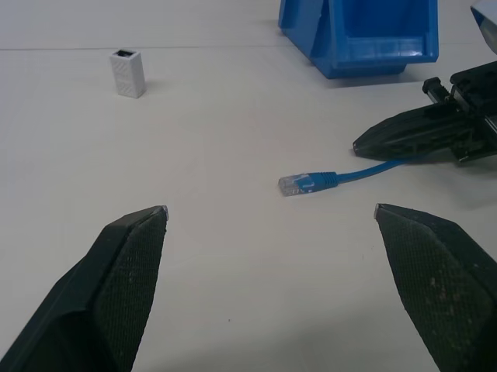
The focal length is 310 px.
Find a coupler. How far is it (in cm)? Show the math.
Position in the image: (127, 71)
Edges: (124, 49), (131, 97)
Span in pixels = √((131 − 124)² + (97 − 49)²) = 49 px
Actual span ≈ 3.7 cm
Distance from the camera = focal length × actual span / span in pixels = 310 × 3.7 / 49 = 23.4 cm
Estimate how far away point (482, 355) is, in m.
0.059
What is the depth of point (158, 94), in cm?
26.6
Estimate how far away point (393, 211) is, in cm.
9.3
